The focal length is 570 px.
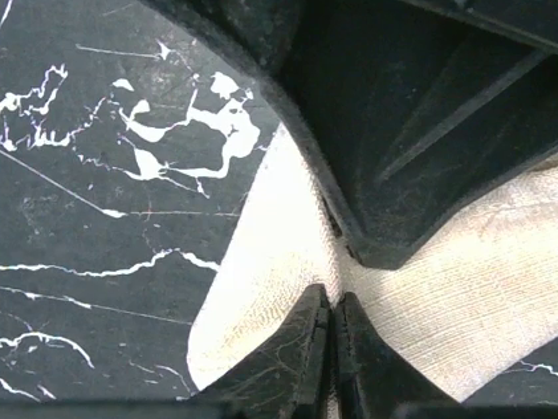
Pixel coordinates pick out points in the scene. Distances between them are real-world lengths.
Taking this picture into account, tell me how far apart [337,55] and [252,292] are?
0.239ft

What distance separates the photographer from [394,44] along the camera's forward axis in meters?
0.093

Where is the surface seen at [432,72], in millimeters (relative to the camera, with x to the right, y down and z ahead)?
(27, -24, 98)

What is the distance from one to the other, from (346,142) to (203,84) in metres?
0.075

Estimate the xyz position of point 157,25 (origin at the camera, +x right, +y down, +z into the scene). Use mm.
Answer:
(-34, -52, 170)

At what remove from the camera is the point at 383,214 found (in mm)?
127

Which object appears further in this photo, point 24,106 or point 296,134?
point 24,106

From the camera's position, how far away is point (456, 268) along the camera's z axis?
5.75 inches

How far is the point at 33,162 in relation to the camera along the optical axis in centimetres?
18.8

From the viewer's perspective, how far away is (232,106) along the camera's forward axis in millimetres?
170

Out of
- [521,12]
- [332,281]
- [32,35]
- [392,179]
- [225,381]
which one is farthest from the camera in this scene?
[32,35]

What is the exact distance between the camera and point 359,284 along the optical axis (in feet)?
0.484

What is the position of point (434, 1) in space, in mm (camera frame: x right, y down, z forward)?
(19, -25, 68)

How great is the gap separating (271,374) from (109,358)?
0.123 meters

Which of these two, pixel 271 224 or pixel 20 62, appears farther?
pixel 20 62

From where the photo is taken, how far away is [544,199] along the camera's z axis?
136mm

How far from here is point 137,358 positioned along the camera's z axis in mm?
193

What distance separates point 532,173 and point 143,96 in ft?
0.366

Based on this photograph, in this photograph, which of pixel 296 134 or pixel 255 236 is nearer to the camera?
pixel 296 134

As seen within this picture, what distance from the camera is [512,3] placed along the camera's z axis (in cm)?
6.2

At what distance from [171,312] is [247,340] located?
0.046 m

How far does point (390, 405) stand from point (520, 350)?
0.092 m

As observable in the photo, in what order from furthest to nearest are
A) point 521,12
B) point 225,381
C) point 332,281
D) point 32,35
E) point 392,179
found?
point 32,35 → point 332,281 → point 392,179 → point 225,381 → point 521,12
